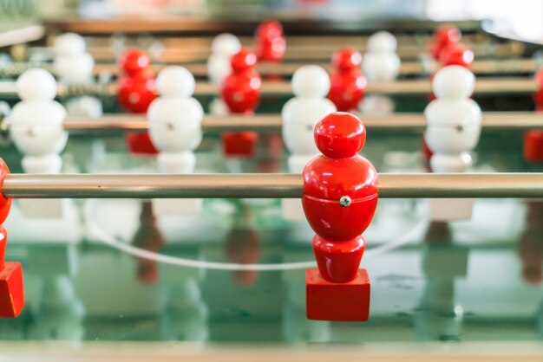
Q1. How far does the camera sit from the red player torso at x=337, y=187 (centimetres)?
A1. 51.5 cm

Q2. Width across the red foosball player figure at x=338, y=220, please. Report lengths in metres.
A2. 0.033 m

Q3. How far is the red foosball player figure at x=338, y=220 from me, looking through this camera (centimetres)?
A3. 52.1 cm

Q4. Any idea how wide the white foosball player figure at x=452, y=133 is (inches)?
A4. 1.5 in

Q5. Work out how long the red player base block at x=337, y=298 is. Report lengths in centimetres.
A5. 3.4 cm

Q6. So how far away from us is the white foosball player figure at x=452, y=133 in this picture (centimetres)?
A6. 70.9 cm

